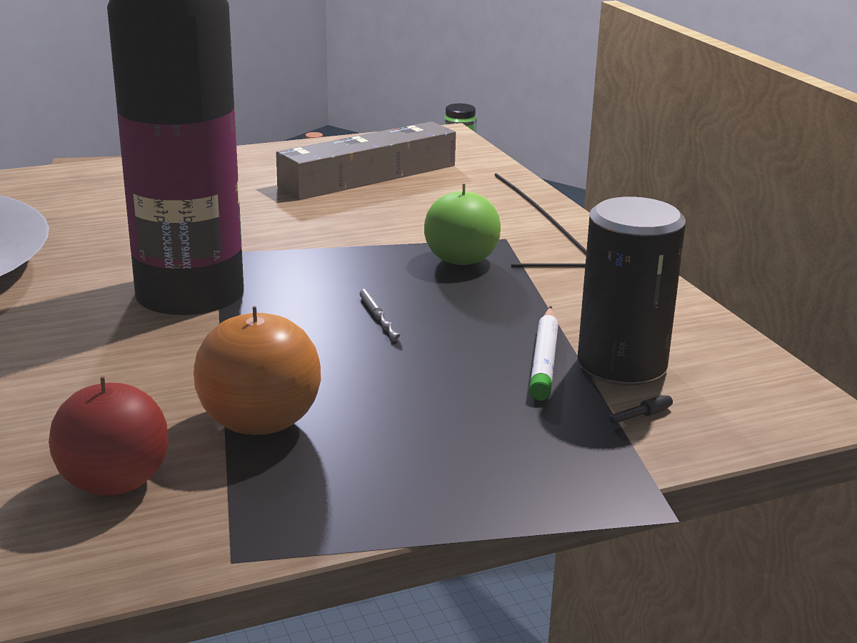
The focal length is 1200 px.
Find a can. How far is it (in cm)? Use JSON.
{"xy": [630, 289], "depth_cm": 82.0}
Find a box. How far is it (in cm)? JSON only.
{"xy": [364, 159], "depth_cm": 120.8}
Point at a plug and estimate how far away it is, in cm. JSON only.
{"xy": [643, 409], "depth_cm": 81.3}
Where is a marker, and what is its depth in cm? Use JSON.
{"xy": [544, 356], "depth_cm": 86.2}
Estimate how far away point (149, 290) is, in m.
0.94
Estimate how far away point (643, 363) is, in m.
0.85
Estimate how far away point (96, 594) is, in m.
0.64
